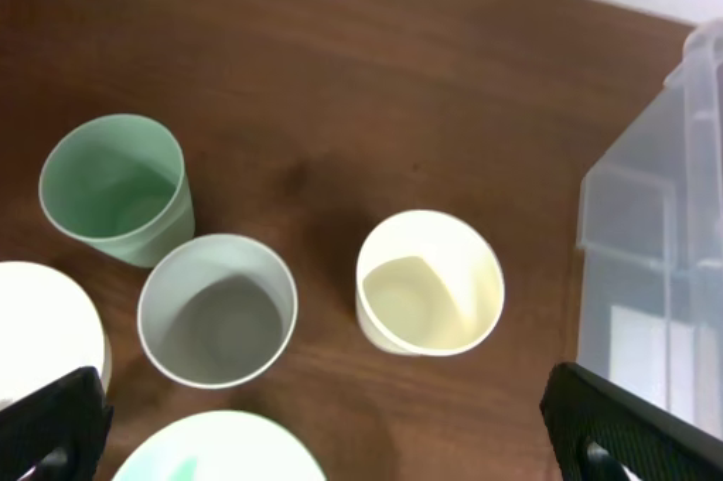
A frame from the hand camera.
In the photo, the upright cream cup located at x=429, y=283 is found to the right of the gripper.
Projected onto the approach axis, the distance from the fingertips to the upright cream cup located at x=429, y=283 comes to 0.195 m.
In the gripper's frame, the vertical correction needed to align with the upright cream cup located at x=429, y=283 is 0.100 m down.
